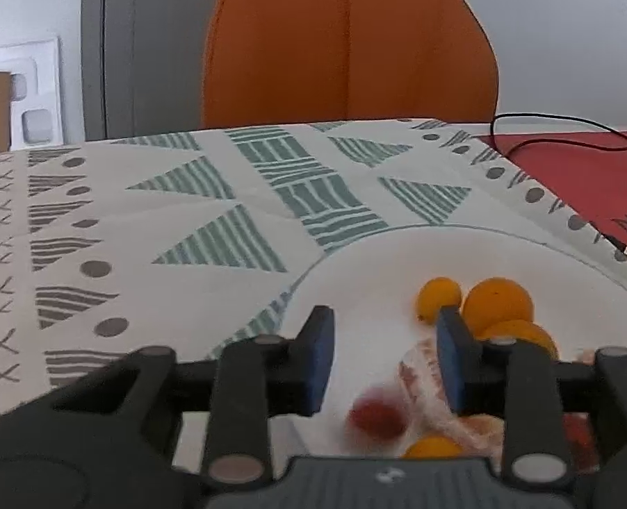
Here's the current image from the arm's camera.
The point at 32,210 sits 32.5 cm from the camera.
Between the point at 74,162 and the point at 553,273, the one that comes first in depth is the point at 553,273.
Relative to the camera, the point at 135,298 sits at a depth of 27.4 cm.
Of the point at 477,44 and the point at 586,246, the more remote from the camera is the point at 477,44.
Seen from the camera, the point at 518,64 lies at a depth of 101.5 cm.
